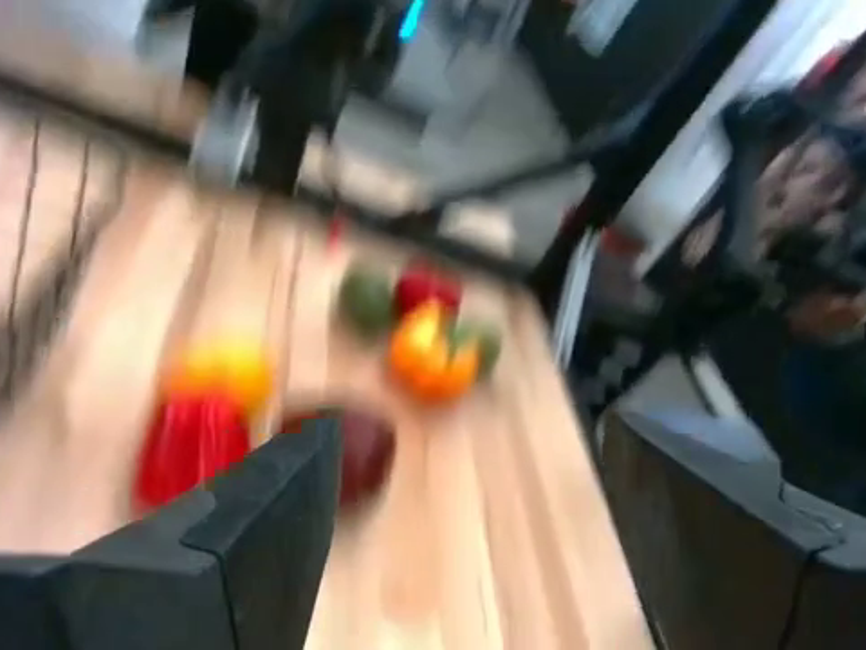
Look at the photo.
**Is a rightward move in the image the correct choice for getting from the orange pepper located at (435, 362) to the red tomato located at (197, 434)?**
no

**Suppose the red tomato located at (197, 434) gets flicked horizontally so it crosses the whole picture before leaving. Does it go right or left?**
right

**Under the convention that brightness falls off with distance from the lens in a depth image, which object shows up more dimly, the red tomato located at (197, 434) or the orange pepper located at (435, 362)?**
the orange pepper

